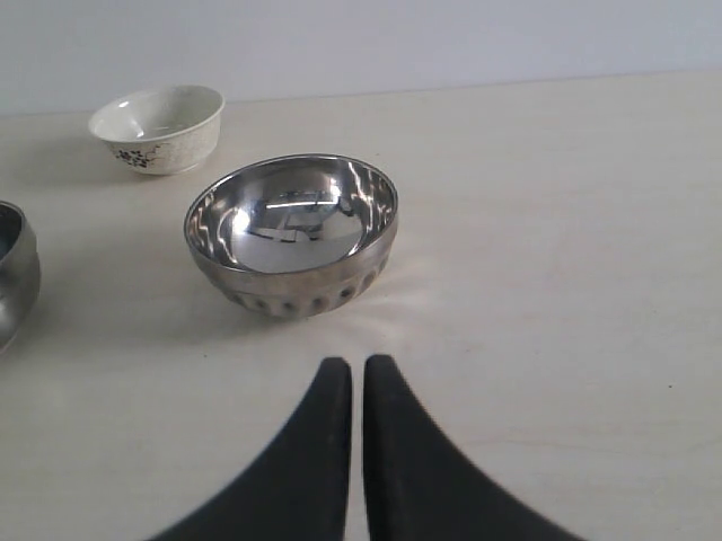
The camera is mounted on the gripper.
1. Distance of point x=485, y=442 from the lens?
It's about 28.6 cm away.
2. Compared with point x=37, y=490, is point x=191, y=294 farther from the camera?
yes
3. Point x=627, y=414 vs point x=710, y=150, which is nearer the lens?
Point x=627, y=414 is nearer.
